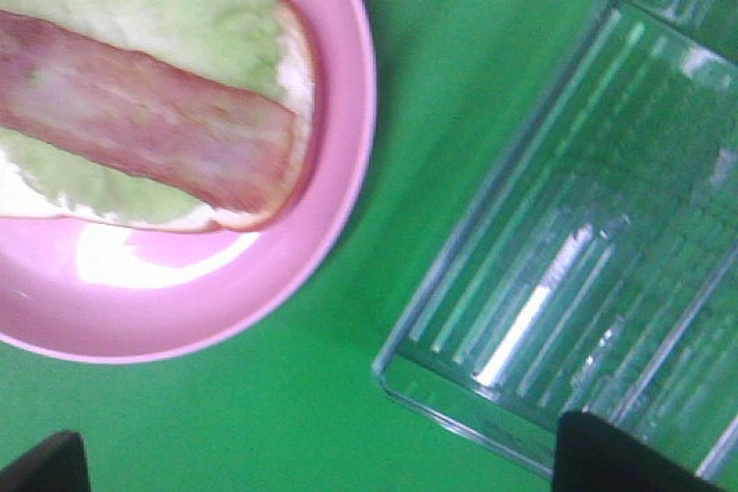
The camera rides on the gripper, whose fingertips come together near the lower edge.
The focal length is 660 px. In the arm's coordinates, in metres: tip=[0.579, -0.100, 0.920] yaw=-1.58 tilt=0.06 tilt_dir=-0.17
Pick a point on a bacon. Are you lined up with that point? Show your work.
Bacon: pixel (141, 116)
Spot straight below the gripper: (299, 257)
Gap right in the picture ≈ -0.060 m
Gap up in the picture ≈ 0.053 m
Picture right, in the arm's axes = (cos(yaw), sin(yaw)) = (cos(-1.58), sin(-1.58)) = (-0.009, -1.000)
Picture up, in the arm's axes = (-sin(yaw), cos(yaw)) = (1.000, -0.009)
Move = gap right × picture right + gap up × picture up = -0.060 × (-0.009, -1.000) + 0.053 × (1.000, -0.009) = (0.054, 0.060) m
Goal = tip + move = (0.579, -0.100) + (0.054, 0.060) = (0.633, -0.040) m
Distance to move = √(0.054² + 0.060²) = 0.081 m
Lined up (within 0.02 m)? 0.081 ≥ 0.02, so no
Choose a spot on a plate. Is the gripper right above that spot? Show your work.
Plate: pixel (69, 290)
Spot straight below the gripper: (299, 257)
Gap right in the picture ≈ -0.098 m
Gap up in the picture ≈ -0.020 m
Picture right, in the arm's axes = (cos(yaw), sin(yaw)) = (cos(-1.58), sin(-1.58)) = (-0.009, -1.000)
Picture up, in the arm's axes = (-sin(yaw), cos(yaw)) = (1.000, -0.009)
Move = gap right × picture right + gap up × picture up = -0.098 × (-0.009, -1.000) + (-0.020) × (1.000, -0.009) = (-0.019, 0.098) m
Goal = tip + move = (0.579, -0.100) + (-0.019, 0.098) = (0.560, -0.002) m
Distance to move = √((-0.019)² + 0.098²) = 0.100 m
Lined up (within 0.02 m)? 0.100 ≥ 0.02, so no
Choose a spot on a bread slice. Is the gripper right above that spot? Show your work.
Bread slice: pixel (5, 192)
Spot straight below the gripper: (299, 257)
Gap right in the picture ≈ -0.116 m
Gap up in the picture ≈ 0.023 m
Picture right, in the arm's axes = (cos(yaw), sin(yaw)) = (cos(-1.58), sin(-1.58)) = (-0.009, -1.000)
Picture up, in the arm's axes = (-sin(yaw), cos(yaw)) = (1.000, -0.009)
Move = gap right × picture right + gap up × picture up = -0.116 × (-0.009, -1.000) + 0.023 × (1.000, -0.009) = (0.024, 0.116) m
Goal = tip + move = (0.579, -0.100) + (0.024, 0.116) = (0.603, 0.016) m
Distance to move = √(0.024² + 0.116²) = 0.118 m
Lined up (within 0.02 m)? 0.118 ≥ 0.02, so no
